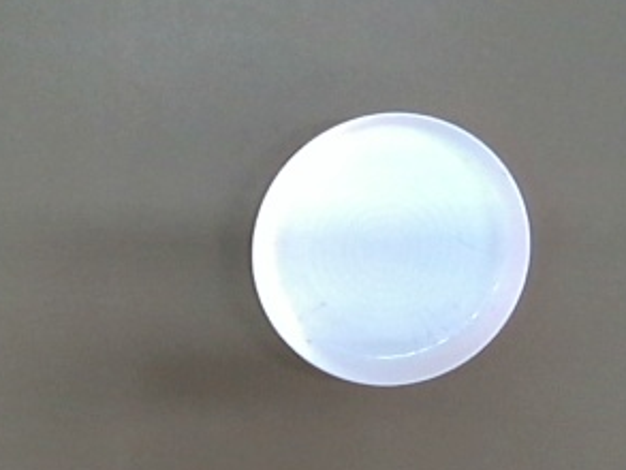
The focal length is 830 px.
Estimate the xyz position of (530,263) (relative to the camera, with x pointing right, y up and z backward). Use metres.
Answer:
(0.149, -0.021, -0.584)

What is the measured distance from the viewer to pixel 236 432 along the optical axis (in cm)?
59.0

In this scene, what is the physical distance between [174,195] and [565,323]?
0.943ft

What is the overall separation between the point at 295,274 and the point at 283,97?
119 mm

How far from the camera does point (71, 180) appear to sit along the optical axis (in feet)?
1.80

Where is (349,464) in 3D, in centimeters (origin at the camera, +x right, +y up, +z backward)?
(2.6, -16.8, -60.0)

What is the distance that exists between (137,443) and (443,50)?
1.133 ft

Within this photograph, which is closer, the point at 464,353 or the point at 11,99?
the point at 11,99

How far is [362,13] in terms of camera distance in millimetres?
546

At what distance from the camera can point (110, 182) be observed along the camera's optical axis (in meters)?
0.55

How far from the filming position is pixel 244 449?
59.2cm

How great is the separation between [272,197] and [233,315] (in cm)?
8.8

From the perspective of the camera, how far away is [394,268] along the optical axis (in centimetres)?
57.0

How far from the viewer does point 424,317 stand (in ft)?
1.89

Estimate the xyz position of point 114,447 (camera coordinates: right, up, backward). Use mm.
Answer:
(-145, -155, -585)

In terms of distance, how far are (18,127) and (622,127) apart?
0.40 metres

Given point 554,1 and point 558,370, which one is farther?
point 558,370

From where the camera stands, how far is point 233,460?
1.947 feet

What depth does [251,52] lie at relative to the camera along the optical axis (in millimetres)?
545

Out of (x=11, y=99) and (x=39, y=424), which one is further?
(x=39, y=424)

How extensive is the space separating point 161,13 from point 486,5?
210mm
